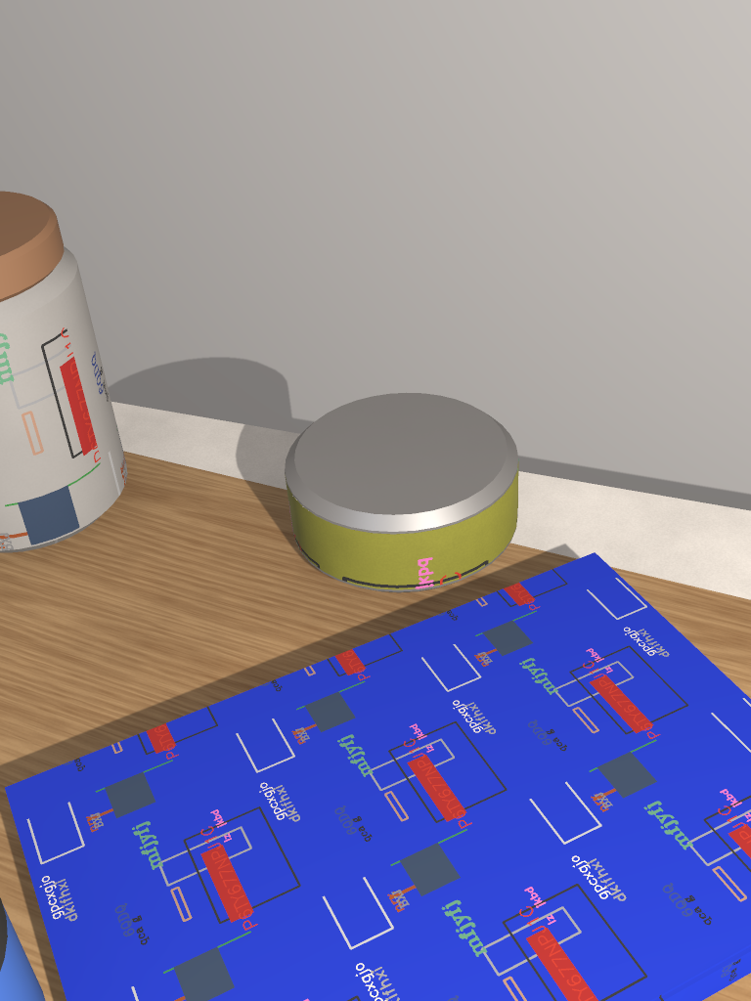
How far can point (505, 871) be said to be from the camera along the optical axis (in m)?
0.292

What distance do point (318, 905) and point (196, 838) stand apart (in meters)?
0.041

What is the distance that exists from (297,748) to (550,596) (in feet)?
0.330

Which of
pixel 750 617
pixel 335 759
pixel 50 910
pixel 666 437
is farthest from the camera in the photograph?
pixel 666 437

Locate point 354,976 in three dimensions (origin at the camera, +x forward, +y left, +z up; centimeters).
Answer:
(27.2, 0.5, -11.5)

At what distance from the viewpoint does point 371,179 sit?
27.64 inches

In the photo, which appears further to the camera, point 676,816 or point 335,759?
point 335,759

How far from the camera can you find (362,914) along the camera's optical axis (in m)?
0.285

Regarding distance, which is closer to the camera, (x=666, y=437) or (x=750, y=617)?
(x=750, y=617)

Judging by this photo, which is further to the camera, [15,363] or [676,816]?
[15,363]

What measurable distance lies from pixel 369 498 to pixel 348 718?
3.24 inches

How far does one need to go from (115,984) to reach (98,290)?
0.645 meters

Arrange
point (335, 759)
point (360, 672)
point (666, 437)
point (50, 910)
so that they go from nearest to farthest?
point (50, 910) → point (335, 759) → point (360, 672) → point (666, 437)

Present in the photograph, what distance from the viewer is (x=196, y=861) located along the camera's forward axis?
11.83 inches

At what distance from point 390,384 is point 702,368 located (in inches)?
8.42

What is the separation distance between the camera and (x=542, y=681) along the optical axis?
0.344m

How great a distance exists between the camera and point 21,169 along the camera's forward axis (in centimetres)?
80.0

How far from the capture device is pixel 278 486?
0.454m

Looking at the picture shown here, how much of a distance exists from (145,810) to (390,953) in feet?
0.269

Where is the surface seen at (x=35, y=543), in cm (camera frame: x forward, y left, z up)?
(42.3, 12.8, -1.6)

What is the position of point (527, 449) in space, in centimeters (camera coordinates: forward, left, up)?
(78.0, -10.5, 3.6)

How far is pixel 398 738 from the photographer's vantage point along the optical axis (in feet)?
1.082

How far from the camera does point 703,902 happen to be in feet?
0.923
